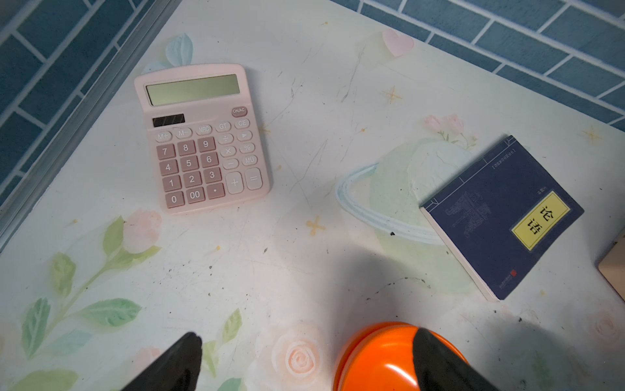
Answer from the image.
Sideways distance, fingertips to the calculator at pixel (203, 135), in m?
Answer: left by 0.116 m
fingertips to the calculator at pixel (203, 135), forward component along the tool axis only, in m?
Answer: approx. 0.188 m
